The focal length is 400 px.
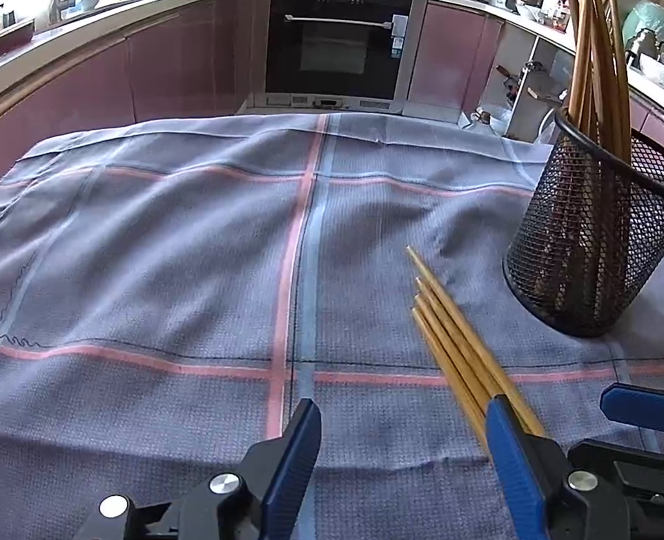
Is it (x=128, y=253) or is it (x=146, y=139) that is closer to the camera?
(x=128, y=253)

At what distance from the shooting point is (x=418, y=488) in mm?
123

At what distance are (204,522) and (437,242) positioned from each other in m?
0.191

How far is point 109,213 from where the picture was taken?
0.730 feet

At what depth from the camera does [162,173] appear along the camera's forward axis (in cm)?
25.6

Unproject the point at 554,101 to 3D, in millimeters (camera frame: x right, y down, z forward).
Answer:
(853, -703, 1307)

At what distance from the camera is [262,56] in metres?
2.006

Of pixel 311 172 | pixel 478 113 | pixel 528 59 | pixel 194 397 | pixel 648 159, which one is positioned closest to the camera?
pixel 194 397

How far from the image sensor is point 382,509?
0.387 feet

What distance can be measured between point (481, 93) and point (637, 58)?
119.8 cm

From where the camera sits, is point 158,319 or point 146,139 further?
point 146,139

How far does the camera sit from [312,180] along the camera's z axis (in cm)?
26.0

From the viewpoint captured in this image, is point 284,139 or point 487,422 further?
point 284,139

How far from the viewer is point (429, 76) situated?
205.9 cm

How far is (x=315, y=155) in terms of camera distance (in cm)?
28.6

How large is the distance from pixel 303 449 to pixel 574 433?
0.120 m

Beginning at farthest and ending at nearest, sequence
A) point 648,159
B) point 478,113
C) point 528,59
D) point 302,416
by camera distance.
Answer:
point 478,113, point 528,59, point 648,159, point 302,416

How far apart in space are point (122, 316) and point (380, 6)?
2193mm

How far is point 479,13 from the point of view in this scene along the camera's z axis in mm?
1737

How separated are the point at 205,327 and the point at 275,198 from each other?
102mm

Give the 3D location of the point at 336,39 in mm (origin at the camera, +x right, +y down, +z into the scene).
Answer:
(-26, -1282, 1945)

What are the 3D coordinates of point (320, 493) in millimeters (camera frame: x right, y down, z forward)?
(-6, 76, 121)

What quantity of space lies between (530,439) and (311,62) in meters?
2.327
